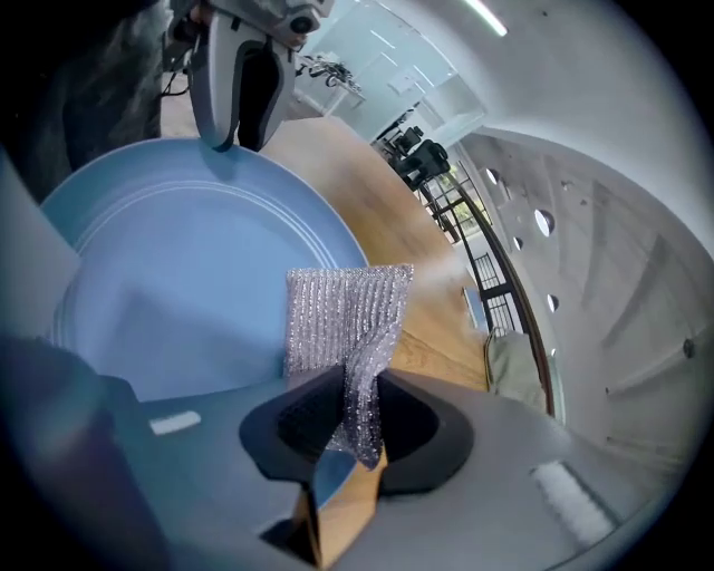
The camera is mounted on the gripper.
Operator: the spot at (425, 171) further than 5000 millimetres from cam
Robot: No
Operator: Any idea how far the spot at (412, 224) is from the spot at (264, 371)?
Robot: Approximately 404 millimetres
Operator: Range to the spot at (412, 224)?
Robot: Approximately 385 millimetres
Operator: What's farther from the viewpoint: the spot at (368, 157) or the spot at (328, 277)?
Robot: The spot at (368, 157)
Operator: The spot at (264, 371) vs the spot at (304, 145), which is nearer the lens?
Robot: The spot at (264, 371)
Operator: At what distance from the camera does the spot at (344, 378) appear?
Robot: Approximately 100 millimetres
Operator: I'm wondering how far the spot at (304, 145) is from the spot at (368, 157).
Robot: Approximately 241 millimetres
